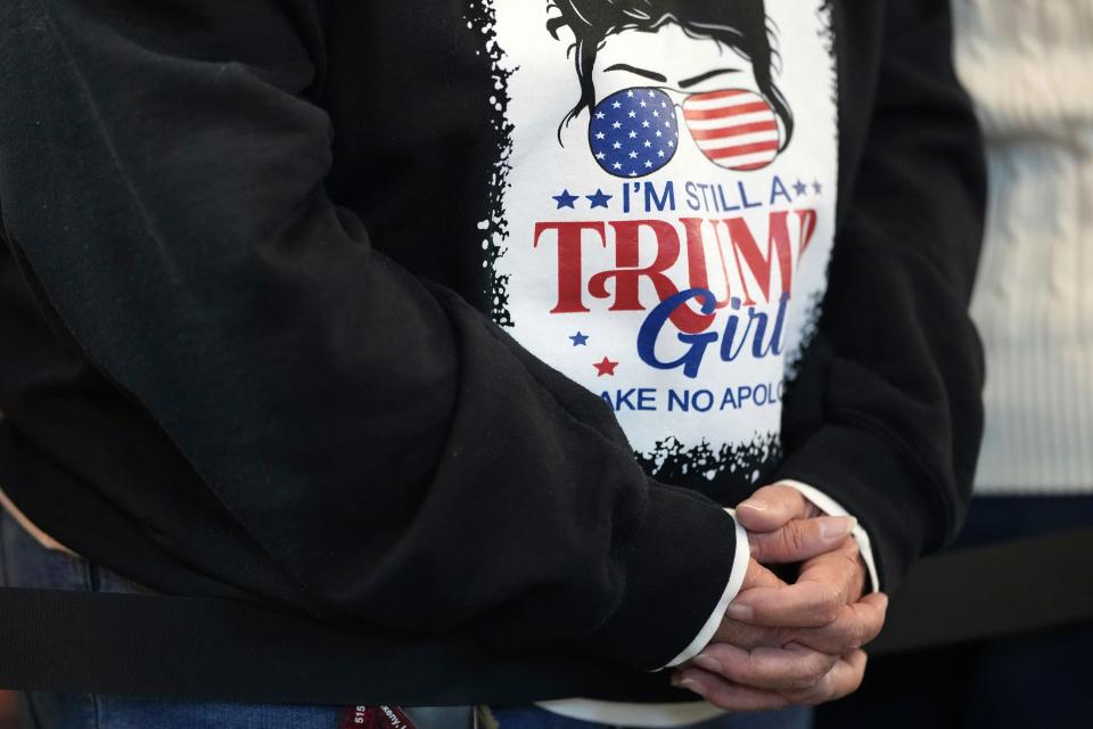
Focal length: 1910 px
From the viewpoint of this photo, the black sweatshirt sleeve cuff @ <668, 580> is 90.8 cm away.
